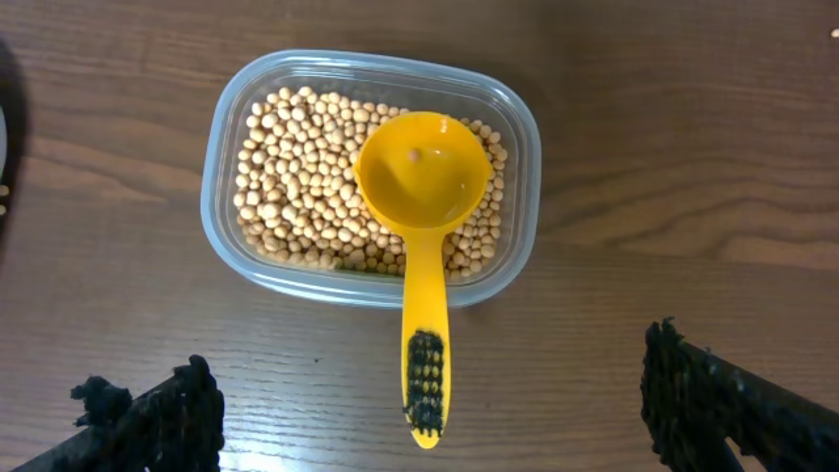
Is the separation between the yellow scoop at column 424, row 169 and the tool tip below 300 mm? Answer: yes
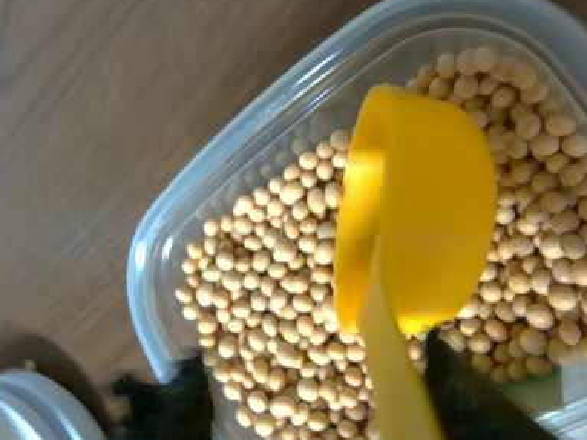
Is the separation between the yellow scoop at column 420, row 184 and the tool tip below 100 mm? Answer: yes
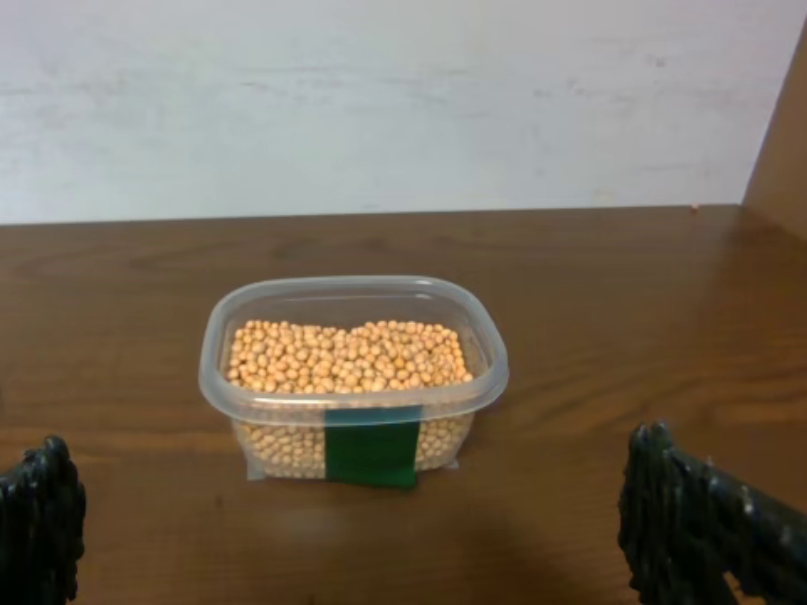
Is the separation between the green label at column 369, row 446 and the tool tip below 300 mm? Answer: yes
